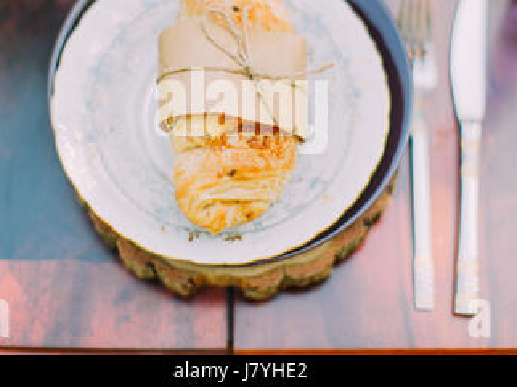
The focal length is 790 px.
From the camera, how far is the spot at column 76, row 224? A rough figure will do. Answer: ~20 inches
What's the depth to the baked pastry? A rough figure will do. Answer: ~18 inches
the white plate further than 10 inches from cam
Yes or no? Answer: Yes
What's the distance from my viewpoint to the silver fork at column 421, row 166? A rough figure will do. Answer: ~20 inches
What's the distance to the silver knife at column 469, row 127 from the camera position? A rough figure will do. Answer: ~20 inches
Depth reading at the wooden slice placemat at column 252, row 273? A rough figure will do. Answer: ~19 inches
How far does the spot at column 47, row 201 lie from the point of view of this shot? A rough figure will do. Answer: ~20 inches
I need to know if the spot at column 477, row 114 is closer than 8 inches to the camera. Yes or no? Answer: No
